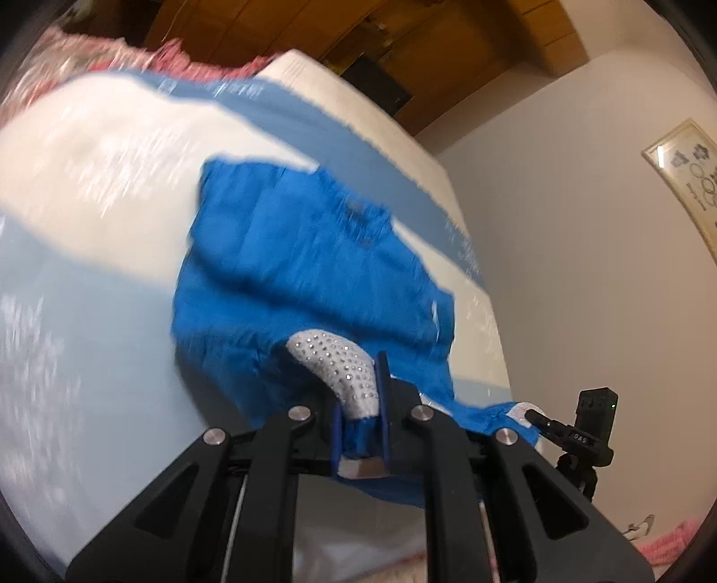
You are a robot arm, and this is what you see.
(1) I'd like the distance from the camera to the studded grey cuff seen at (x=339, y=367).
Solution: As far as I can tell, the studded grey cuff seen at (x=339, y=367) is 3.6 inches from the camera.
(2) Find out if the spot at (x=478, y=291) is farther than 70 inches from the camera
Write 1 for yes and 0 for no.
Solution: 0
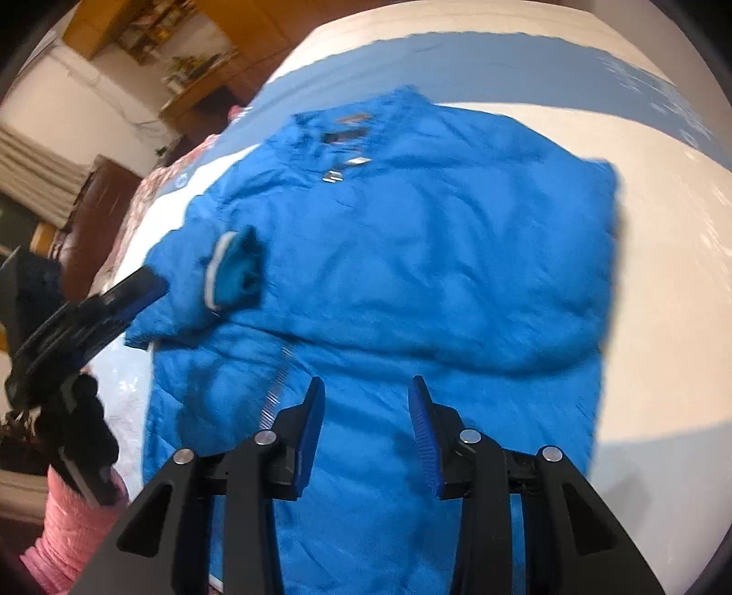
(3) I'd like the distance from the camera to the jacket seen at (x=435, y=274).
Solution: As far as I can tell, the jacket seen at (x=435, y=274) is 6.4 inches from the camera.
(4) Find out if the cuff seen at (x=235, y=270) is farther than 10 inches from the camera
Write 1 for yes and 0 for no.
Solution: 0
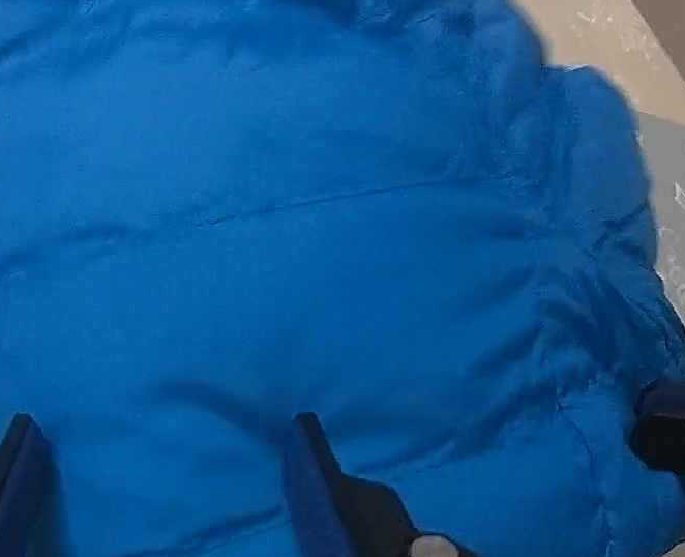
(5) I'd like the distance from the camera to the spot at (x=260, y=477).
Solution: As far as I can tell, the spot at (x=260, y=477) is 4.9 inches from the camera.
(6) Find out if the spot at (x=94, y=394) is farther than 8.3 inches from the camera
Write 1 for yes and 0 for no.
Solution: 0
